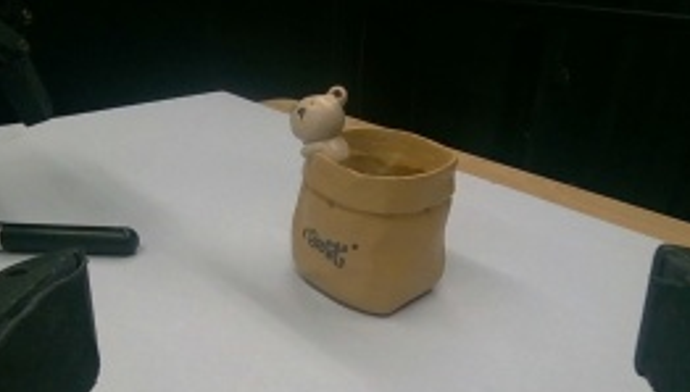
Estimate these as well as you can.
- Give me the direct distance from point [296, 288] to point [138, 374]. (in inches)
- 4.0 in
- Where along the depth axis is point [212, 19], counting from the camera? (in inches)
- 47.2 in
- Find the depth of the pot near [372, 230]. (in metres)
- 0.273 m
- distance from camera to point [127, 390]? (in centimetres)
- 23.2 cm
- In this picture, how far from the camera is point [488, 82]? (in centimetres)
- 163.6 cm
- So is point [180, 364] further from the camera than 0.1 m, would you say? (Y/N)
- Y
